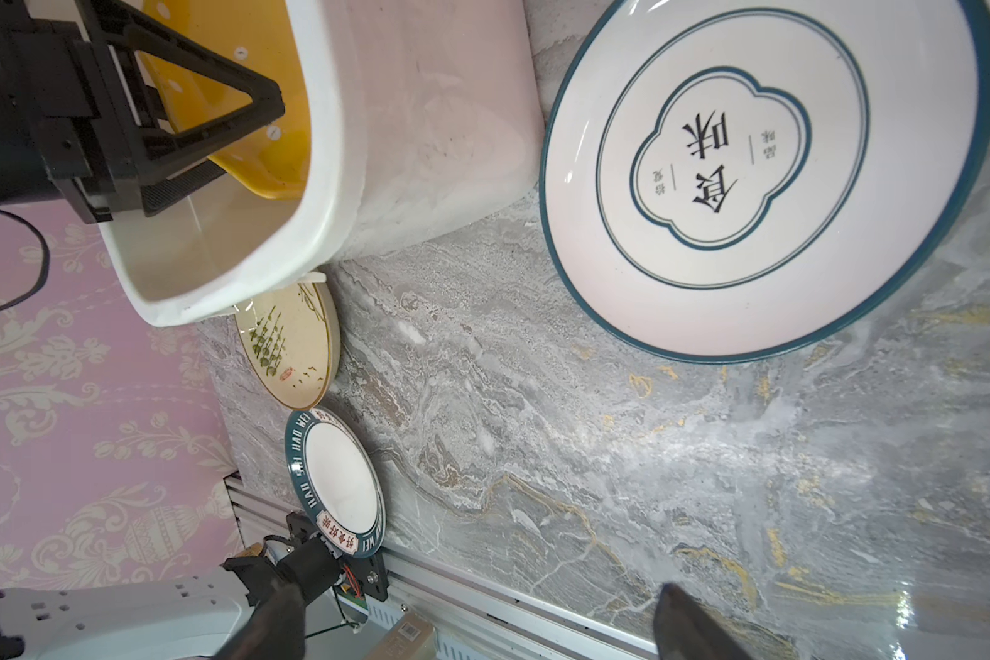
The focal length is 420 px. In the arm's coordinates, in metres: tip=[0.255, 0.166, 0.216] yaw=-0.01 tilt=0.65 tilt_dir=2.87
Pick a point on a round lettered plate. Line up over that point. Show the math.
Round lettered plate: pixel (764, 145)
Spot straight below the gripper: (677, 366)
Gap right in the picture ≈ 0.025 m
Gap up in the picture ≈ 0.110 m
Picture right, in the arm's axes = (cos(yaw), sin(yaw)) = (cos(-0.01), sin(-0.01)) = (1.000, -0.010)
Picture up, in the arm's axes = (-sin(yaw), cos(yaw)) = (0.010, 1.000)
Move = gap right × picture right + gap up × picture up = 0.025 × (1.000, -0.010) + 0.110 × (0.010, 1.000) = (0.026, 0.110) m
Target = tip + move = (0.255, 0.166) + (0.026, 0.110) = (0.281, 0.276) m
Distance to move = √(0.026² + 0.110²) = 0.113 m
Lined up to begin with (within 0.02 m)? 0.113 ≥ 0.02, so no
